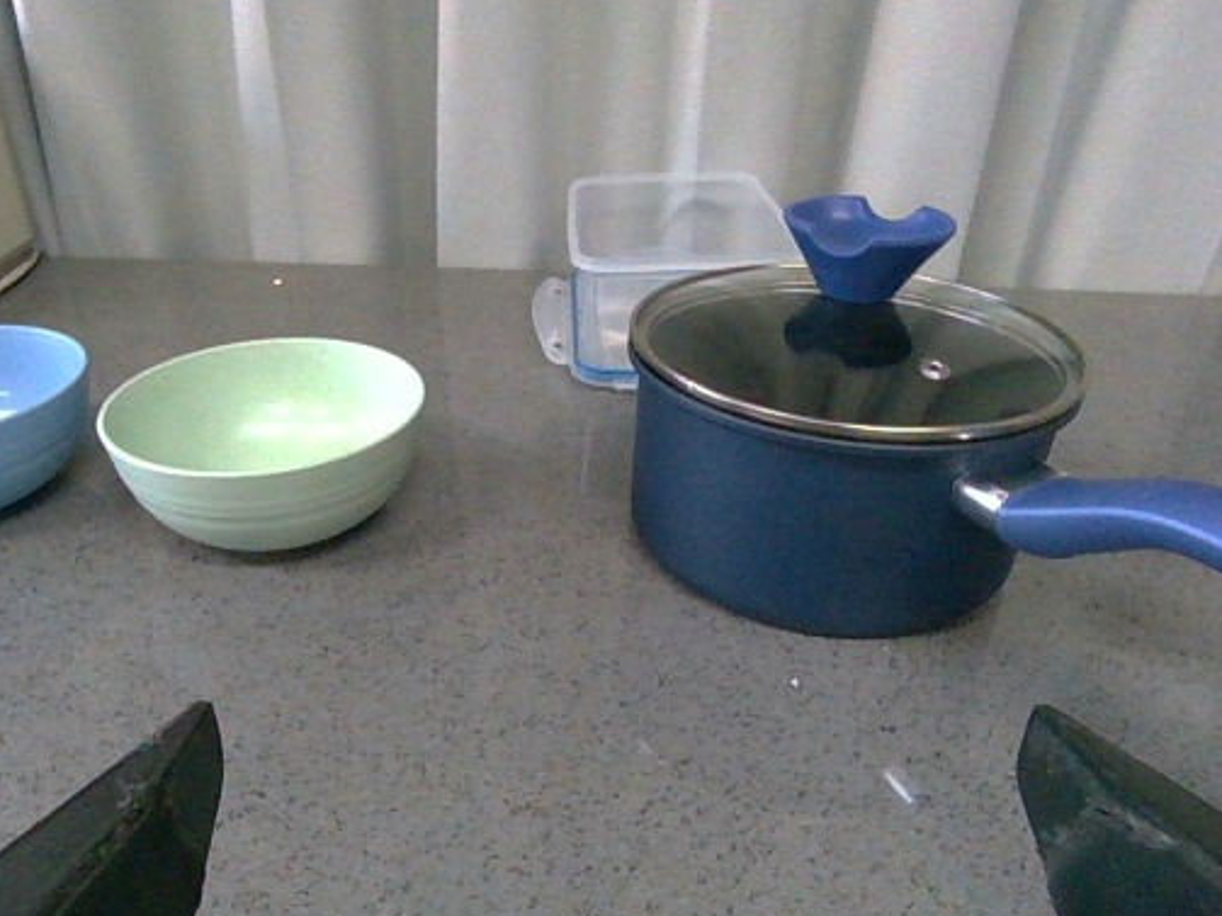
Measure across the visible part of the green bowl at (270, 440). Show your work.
Physical span ≈ 12.6 cm
Edges: (103, 444), (414, 444)
Span in the image = 414 − 103 = 311 px
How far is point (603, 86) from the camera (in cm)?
69.8
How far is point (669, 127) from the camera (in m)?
0.70
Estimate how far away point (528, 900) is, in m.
0.27
